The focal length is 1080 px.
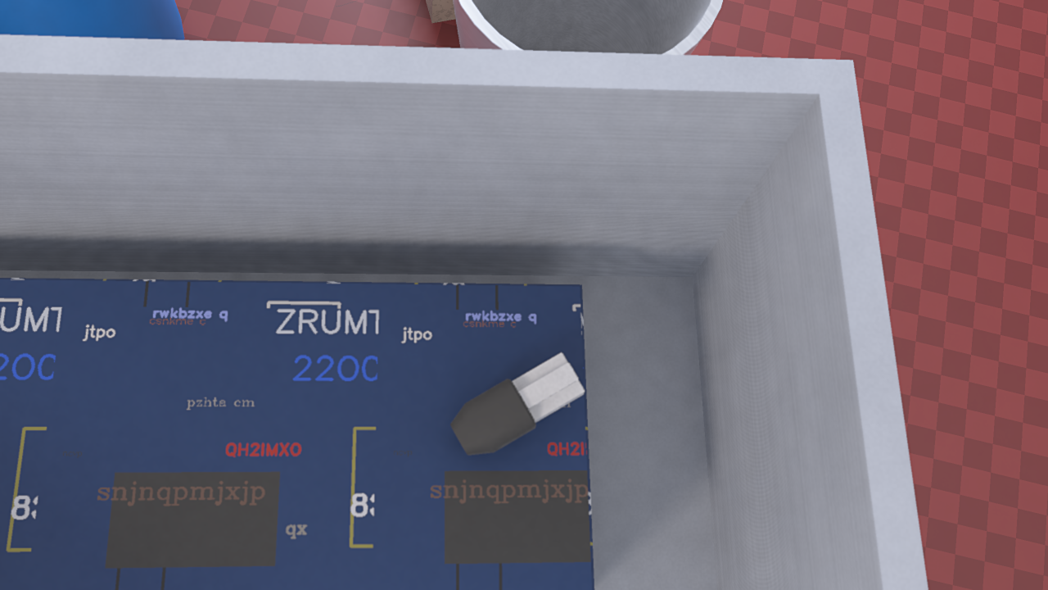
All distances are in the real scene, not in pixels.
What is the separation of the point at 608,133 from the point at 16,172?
145 mm

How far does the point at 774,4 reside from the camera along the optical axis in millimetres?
390

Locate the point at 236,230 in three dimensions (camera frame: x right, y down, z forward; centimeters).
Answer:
(-8.1, -1.8, 30.3)

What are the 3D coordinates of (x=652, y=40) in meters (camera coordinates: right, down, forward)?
(0.039, -0.078, 0.332)

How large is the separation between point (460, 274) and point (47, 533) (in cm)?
13.9

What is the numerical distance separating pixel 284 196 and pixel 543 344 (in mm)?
79

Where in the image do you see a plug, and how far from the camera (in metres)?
(515, 406), 0.271 metres

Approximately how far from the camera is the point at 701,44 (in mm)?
381

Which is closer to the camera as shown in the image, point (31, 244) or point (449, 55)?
point (449, 55)

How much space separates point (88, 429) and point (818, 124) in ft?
0.635

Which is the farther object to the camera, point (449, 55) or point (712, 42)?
point (712, 42)

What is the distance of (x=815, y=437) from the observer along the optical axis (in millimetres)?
239

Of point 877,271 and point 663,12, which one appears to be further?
point 663,12

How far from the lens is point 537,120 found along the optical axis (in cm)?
24.7

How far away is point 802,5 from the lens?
0.391m

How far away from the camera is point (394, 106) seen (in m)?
0.239

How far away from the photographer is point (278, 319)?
28.9 cm

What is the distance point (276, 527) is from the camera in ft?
0.891
